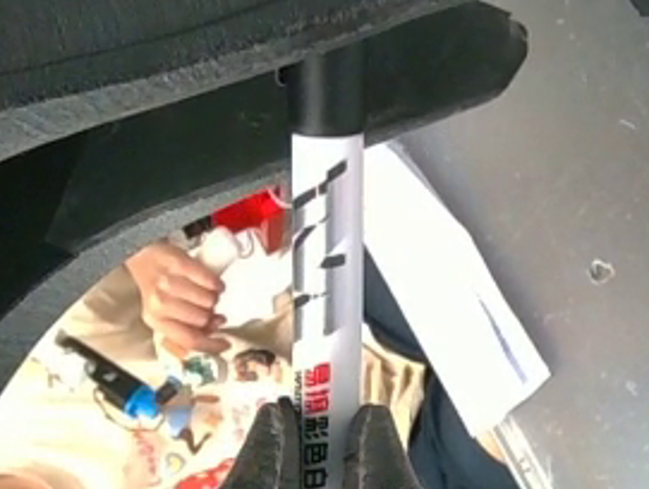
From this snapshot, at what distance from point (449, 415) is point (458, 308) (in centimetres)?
30.3

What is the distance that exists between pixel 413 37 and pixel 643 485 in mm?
409

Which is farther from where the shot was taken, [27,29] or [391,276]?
[391,276]

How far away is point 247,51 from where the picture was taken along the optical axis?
10.3 cm

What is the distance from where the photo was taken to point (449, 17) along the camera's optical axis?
0.15 m

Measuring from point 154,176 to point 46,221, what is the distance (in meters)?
0.02

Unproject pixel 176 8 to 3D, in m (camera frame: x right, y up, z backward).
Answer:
(-0.016, 0.025, -0.104)

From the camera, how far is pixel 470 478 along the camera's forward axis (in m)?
0.92

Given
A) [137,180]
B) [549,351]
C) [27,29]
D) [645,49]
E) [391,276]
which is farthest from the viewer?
[391,276]

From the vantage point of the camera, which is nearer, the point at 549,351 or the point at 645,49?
the point at 645,49

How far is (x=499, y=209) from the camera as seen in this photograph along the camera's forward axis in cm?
50.2

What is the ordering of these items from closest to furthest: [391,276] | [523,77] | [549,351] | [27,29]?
[27,29] → [523,77] → [549,351] → [391,276]

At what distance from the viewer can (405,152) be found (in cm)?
60.5

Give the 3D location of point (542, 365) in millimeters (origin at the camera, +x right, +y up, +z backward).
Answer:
(127, -71, -539)

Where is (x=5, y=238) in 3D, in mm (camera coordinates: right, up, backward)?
(-54, 1, -162)

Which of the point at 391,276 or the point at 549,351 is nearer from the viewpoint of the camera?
the point at 549,351

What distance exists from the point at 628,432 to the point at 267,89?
1.248ft

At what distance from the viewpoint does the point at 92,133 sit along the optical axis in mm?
160

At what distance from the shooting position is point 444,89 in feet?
0.48

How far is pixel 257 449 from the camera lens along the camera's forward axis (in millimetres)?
119

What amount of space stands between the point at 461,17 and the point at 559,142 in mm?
271

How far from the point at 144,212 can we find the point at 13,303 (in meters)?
0.03

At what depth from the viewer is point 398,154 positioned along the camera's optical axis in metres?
0.60
